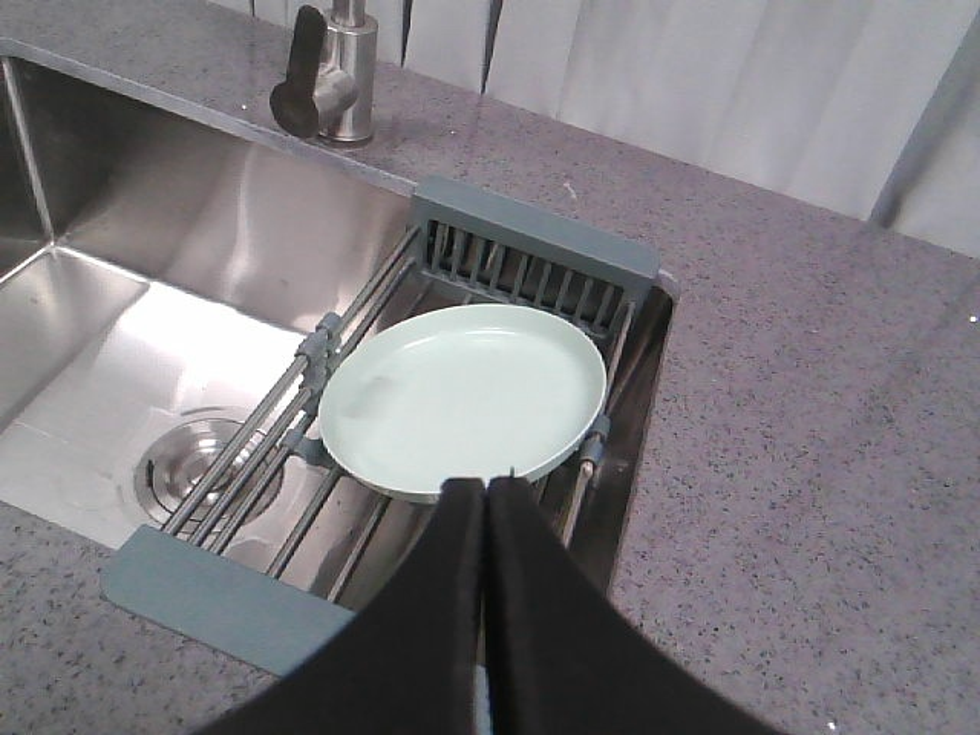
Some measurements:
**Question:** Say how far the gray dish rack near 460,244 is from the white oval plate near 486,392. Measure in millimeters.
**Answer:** Estimated: 142 millimeters.

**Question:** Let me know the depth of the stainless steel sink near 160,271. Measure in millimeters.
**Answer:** Estimated at 702 millimeters.

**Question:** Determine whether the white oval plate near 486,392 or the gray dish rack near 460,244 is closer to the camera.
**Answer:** The white oval plate is closer to the camera.

